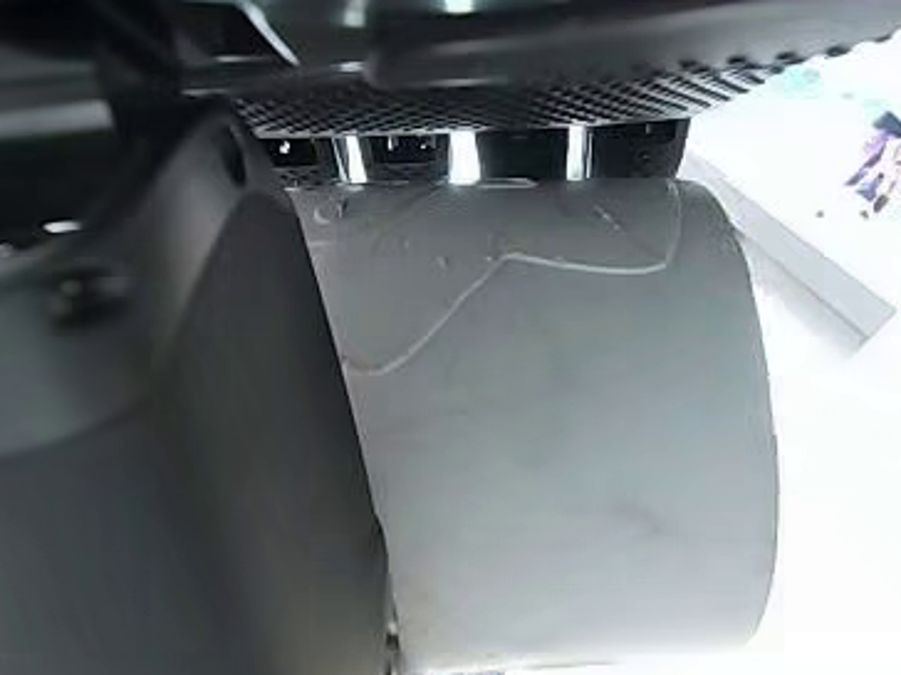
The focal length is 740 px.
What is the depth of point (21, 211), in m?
0.052
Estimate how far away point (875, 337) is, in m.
1.001
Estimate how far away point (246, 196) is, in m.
0.060
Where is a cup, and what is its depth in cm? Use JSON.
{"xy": [568, 421], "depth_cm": 8.8}
